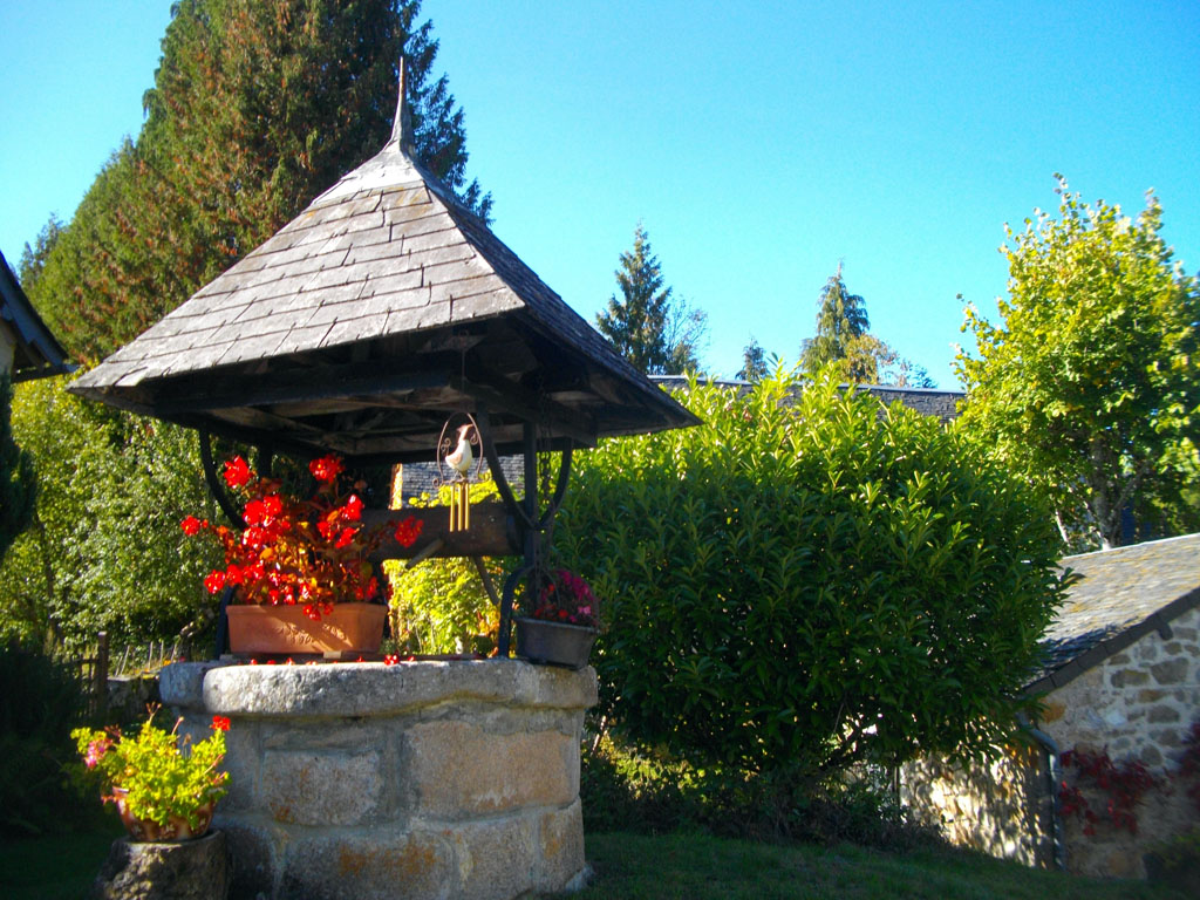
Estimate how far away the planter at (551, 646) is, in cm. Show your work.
Edges: (515, 626), (597, 637)
Physical span ≈ 28.1 cm
Span in pixels = sqrt((597 - 515)^2 + (637 - 626)^2) = 83 px
Focal length ≈ 1070 px
Distance = focal length * physical span / span in pixels = 1070 * 28.1 / 83 = 362.3 cm
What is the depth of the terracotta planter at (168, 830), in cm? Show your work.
Edges: (110, 799), (214, 815)
Physical span ≈ 30.4 cm
Span in pixels = sqrt((214 - 110)^2 + (815 - 799)^2) = 105 px
Distance = focal length * physical span / span in pixels = 1070 * 30.4 / 105 = 309.8 cm
